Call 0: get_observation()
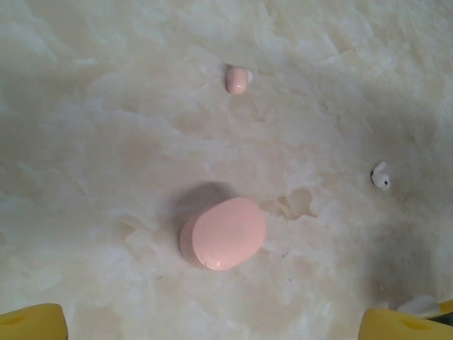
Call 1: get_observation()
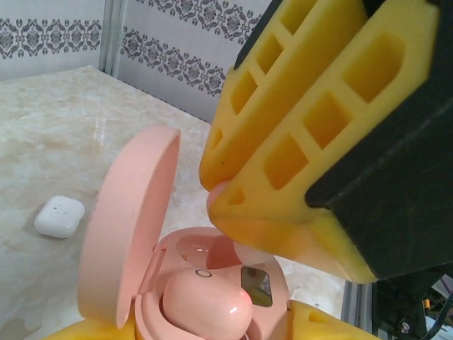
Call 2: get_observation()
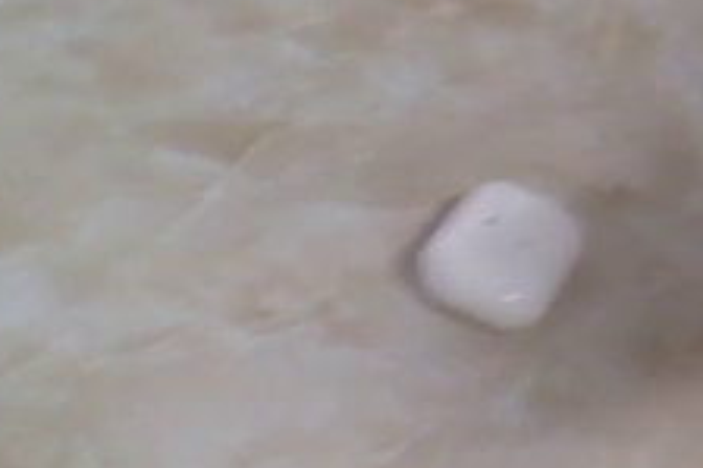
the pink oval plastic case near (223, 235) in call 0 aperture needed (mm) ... 39
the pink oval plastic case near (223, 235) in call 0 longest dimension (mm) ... 61
